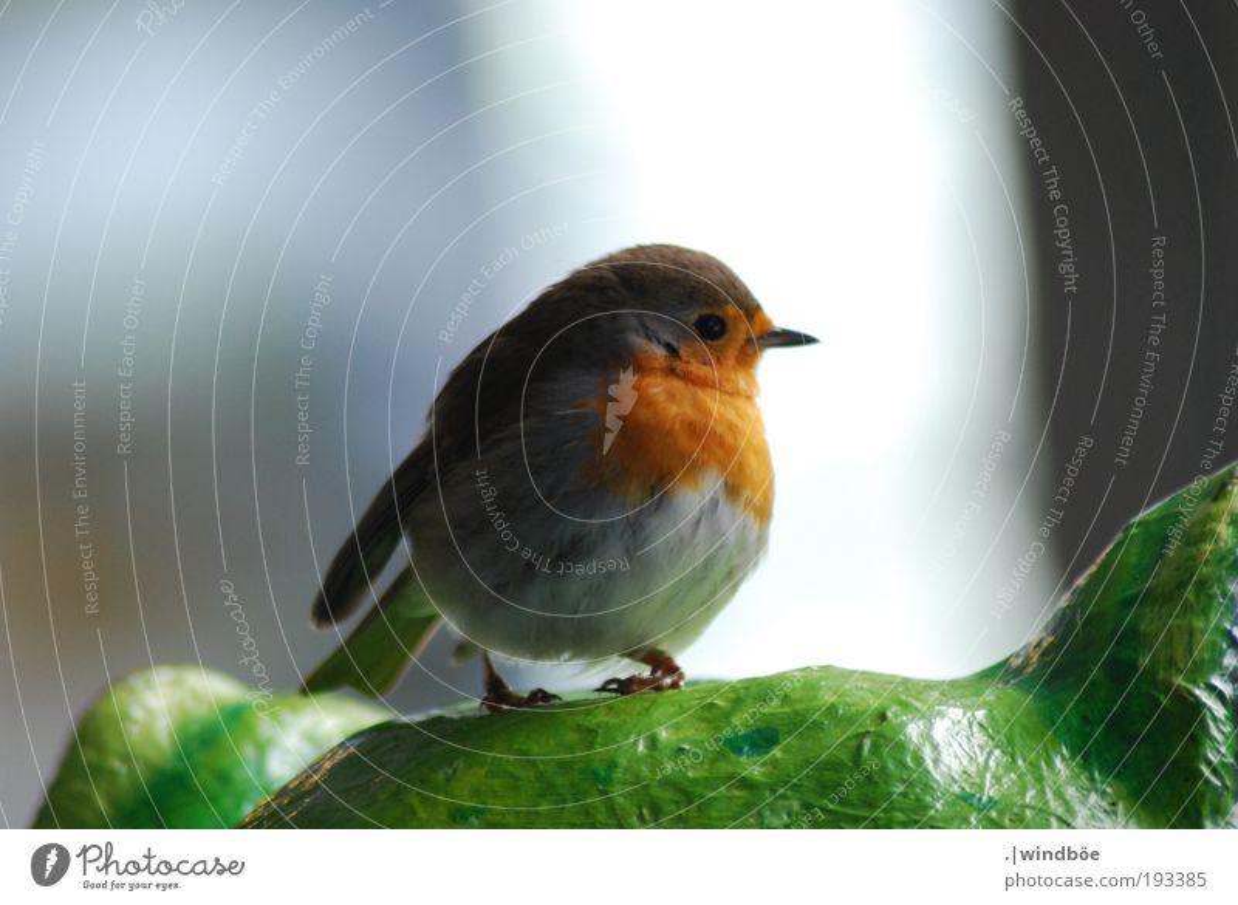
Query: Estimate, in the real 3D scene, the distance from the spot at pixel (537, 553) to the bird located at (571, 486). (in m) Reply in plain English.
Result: The distance of the spot at pixel (537, 553) from the bird located at (571, 486) is about 0.016 m.
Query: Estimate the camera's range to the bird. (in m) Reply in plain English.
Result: The z-distance from the camera to the bird is 0.413 m.
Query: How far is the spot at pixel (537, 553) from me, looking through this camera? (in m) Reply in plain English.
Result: The distance from the camera to the spot at pixel (537, 553) is 0.415 m.
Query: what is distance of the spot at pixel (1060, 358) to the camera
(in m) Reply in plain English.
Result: The camera is separated from the spot at pixel (1060, 358) by 0.461 m.
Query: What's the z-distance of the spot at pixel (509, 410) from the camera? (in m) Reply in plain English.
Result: Relative to the camera, the spot at pixel (509, 410) sits at a depth of 0.423 m.
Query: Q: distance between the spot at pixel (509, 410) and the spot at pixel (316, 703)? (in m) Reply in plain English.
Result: The Euclidean distance from the spot at pixel (509, 410) to the spot at pixel (316, 703) measures 0.092 m.
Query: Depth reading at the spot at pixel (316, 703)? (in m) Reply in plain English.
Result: The spot at pixel (316, 703) lies at roughly 0.460 m from the camera.
